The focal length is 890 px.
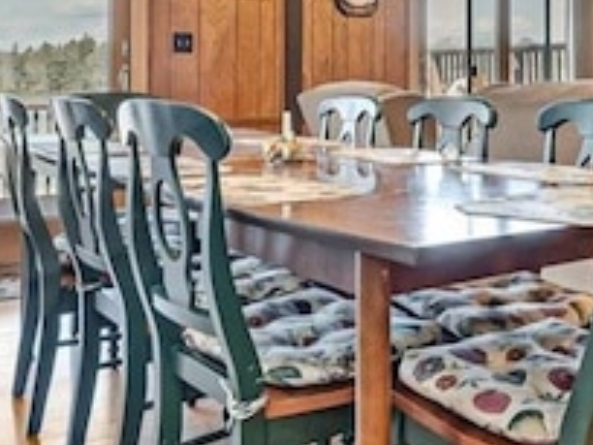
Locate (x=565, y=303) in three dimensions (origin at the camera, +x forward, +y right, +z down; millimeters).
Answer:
(2012, 619, 184)

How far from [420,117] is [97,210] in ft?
4.02

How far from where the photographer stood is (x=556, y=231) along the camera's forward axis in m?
1.38

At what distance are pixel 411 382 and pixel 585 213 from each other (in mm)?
421

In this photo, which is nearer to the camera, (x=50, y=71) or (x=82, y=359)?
(x=82, y=359)

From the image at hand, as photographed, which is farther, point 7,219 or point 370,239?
point 7,219

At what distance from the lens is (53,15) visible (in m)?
4.95

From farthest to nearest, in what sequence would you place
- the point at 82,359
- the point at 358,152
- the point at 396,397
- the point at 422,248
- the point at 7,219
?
the point at 7,219
the point at 358,152
the point at 82,359
the point at 396,397
the point at 422,248

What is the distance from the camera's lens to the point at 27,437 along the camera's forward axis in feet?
8.92

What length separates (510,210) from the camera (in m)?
1.57

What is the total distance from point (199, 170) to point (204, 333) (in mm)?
592

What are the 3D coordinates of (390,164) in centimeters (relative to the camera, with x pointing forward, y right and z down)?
(245, 27, -16)

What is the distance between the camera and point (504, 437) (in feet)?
4.62

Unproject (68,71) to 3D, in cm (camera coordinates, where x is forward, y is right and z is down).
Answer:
(503, -123, -85)

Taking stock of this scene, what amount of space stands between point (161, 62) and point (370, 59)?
5.21ft

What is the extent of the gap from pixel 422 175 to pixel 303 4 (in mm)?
3832

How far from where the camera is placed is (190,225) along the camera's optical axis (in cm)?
164

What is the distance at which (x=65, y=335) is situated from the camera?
3.71m

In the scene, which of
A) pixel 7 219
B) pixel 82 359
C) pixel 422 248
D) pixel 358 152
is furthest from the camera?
pixel 7 219

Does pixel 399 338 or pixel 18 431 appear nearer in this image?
pixel 399 338

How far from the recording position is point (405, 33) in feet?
20.5

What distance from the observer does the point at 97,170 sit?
2018 millimetres

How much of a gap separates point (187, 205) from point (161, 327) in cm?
37
